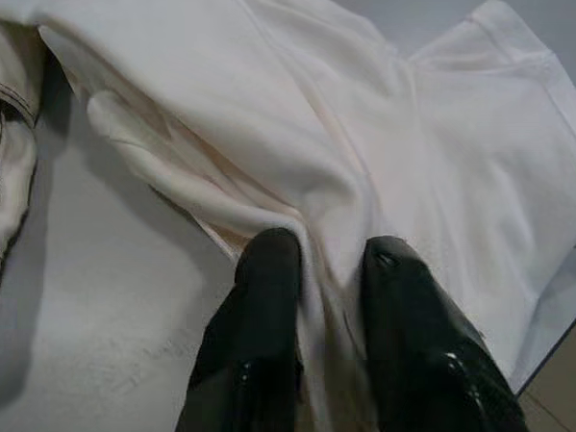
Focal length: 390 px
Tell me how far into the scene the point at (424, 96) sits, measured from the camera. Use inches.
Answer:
5.8 inches.
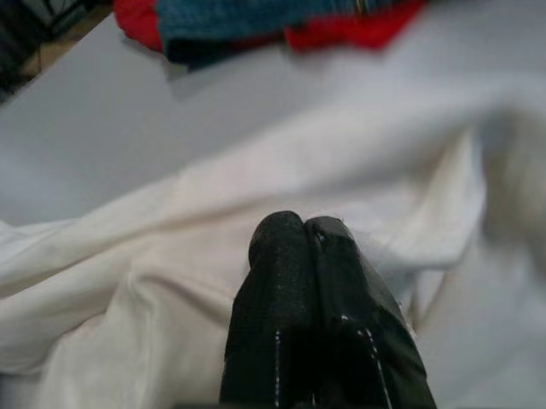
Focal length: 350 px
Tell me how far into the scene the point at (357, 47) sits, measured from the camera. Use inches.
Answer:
10.2 inches.
